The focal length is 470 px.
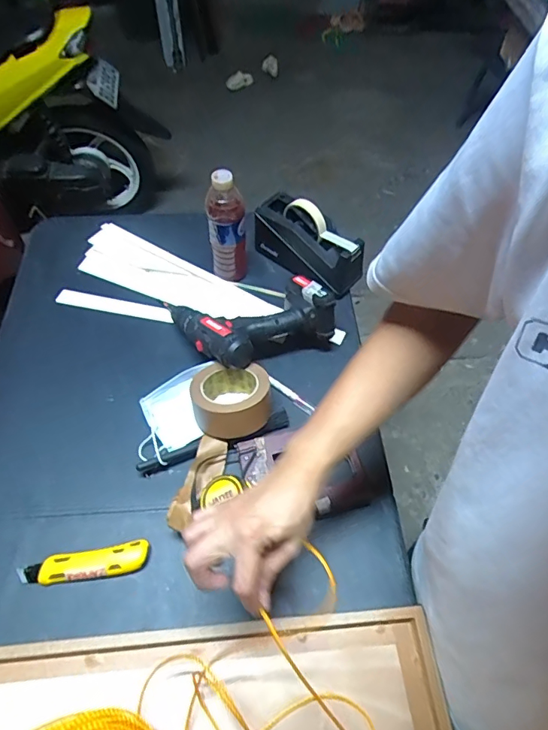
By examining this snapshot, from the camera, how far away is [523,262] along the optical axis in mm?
269

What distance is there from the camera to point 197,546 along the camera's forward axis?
1.327ft

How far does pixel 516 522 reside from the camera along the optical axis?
11.99 inches

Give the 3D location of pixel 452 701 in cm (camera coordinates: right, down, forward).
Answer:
(18.3, 34.5, 47.5)

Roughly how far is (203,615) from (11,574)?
247 millimetres

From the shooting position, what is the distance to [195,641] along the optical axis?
0.519 meters

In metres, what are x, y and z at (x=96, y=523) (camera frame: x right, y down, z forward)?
(-0.230, 0.206, 0.610)

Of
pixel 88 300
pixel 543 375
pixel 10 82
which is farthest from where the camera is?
pixel 10 82

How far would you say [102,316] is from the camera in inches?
32.16

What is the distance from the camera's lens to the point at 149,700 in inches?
19.59

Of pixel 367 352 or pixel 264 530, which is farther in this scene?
pixel 367 352

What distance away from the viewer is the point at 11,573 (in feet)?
1.896

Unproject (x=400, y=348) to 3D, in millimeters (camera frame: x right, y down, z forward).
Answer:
(118, -16, 437)

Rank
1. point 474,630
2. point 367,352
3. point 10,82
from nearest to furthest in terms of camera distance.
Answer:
point 474,630 → point 367,352 → point 10,82

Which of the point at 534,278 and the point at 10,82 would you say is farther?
the point at 10,82

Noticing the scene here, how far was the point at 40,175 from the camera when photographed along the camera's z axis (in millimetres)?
1658

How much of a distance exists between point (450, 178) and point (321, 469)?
26.6cm

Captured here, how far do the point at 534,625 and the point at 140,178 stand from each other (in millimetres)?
2039

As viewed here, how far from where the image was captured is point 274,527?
406mm

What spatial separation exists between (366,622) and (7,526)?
1.524 feet

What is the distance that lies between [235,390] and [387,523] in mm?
283

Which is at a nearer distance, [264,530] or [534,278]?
[534,278]

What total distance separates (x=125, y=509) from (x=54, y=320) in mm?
373
